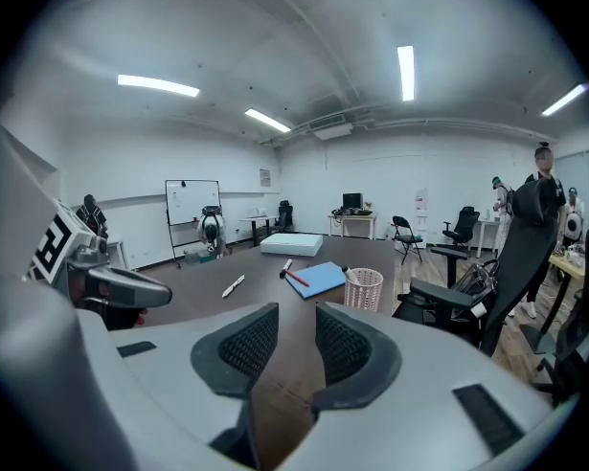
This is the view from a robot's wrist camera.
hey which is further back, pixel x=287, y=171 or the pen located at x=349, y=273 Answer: pixel x=287, y=171
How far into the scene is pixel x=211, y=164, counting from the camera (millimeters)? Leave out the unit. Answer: 3058
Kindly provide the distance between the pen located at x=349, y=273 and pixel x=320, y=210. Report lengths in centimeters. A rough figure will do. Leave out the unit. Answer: 406
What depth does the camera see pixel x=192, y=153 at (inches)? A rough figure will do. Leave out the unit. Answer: 105
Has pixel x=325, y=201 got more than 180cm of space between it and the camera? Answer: yes
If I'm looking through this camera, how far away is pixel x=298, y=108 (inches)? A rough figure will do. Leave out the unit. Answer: 114
